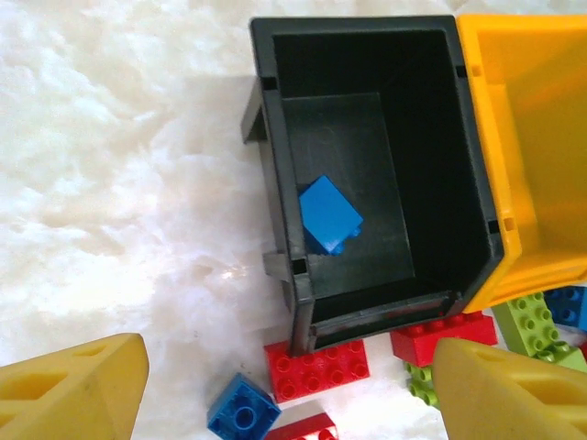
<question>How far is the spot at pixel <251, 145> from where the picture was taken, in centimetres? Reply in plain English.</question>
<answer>From the lens, the spot at pixel <251, 145> is about 25.1 cm away.</answer>
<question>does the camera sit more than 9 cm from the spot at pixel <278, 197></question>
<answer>Yes</answer>
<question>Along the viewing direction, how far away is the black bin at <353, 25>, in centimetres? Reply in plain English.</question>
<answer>The black bin at <353, 25> appears at a camera distance of 19.1 cm.</answer>
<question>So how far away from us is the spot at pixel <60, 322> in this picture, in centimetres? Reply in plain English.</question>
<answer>From the viewpoint of this photo, the spot at pixel <60, 322> is 21.3 cm away.</answer>
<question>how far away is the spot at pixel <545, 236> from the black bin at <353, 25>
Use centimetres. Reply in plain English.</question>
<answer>From the black bin at <353, 25> to the spot at pixel <545, 236> it is 23.4 cm.</answer>
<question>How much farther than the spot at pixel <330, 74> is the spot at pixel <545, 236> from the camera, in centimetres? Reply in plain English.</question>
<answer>Along the viewing axis, the spot at pixel <545, 236> lies beyond the spot at pixel <330, 74> by 5.8 cm.</answer>
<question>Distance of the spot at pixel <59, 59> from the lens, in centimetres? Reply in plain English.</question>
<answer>Relative to the camera, the spot at pixel <59, 59> sits at a depth of 22.8 cm.</answer>
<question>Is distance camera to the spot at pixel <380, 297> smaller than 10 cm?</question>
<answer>No</answer>
